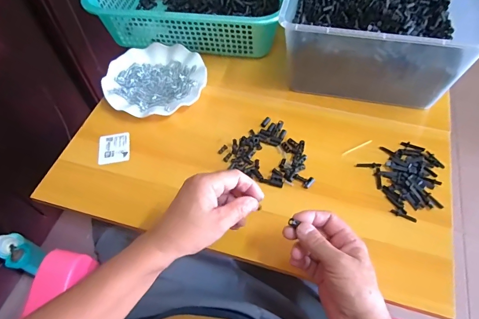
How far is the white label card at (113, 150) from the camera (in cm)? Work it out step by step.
Endpoints: (113, 134), (113, 163)
Physical size ≈ 4.9 cm
Size in the image = 163 - 134 = 29 px
Focal length ≈ 330 px
Depth = focal length · physical size / size in the image = 330 · 4.9 / 29 = 55.8 cm
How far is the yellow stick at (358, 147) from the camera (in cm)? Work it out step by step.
Endpoints: (341, 155), (372, 140)
Physical size ≈ 5.4 cm
Size in the image = √((372 - 341)² + (155 - 140)²) = 34 px
Depth = focal length · physical size / size in the image = 330 · 5.4 / 34 = 52.4 cm
